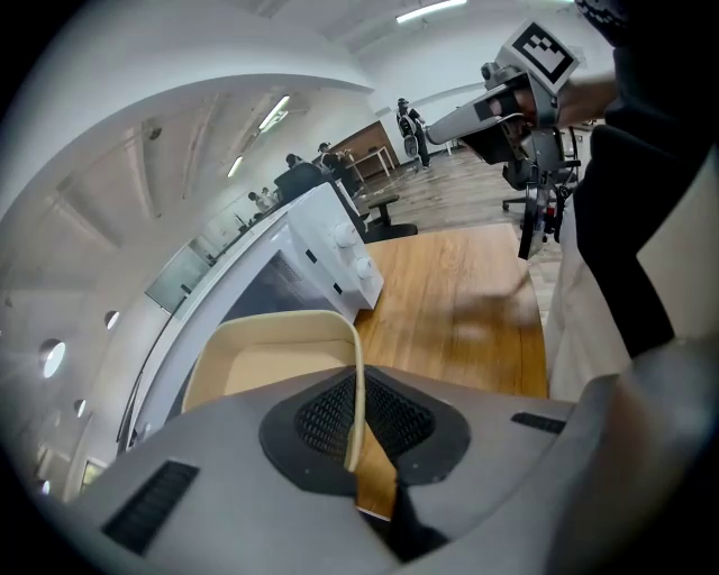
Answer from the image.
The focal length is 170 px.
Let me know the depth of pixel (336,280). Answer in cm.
30.2
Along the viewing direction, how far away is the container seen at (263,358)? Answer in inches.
5.7
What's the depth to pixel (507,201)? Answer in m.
1.302
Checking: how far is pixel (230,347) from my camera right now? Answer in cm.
14.2
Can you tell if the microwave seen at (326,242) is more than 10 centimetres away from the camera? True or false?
True
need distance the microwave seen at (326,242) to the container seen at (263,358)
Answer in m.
0.174
